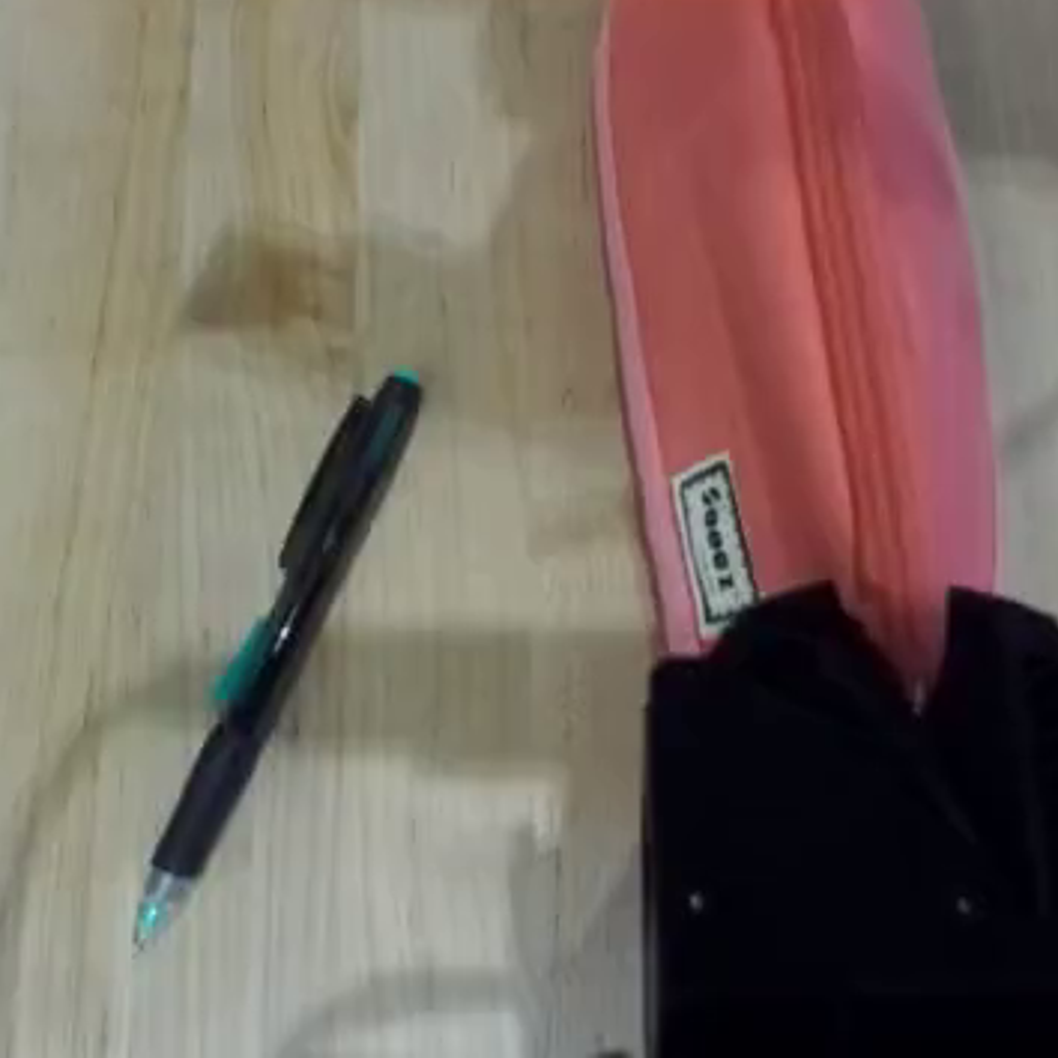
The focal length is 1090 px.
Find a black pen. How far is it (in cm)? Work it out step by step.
Pixel: (276, 647)
Edges: (134, 942), (403, 371)
Span in the image = √((403 - 134)² + (942 - 371)²) = 631 px
Real span ≈ 14.7 cm
Depth = focal length × real span / span in the image = 1090 × 14.7 / 631 = 25.4 cm
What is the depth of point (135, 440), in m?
0.27
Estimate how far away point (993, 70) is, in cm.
31.1
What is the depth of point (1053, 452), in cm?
28.8
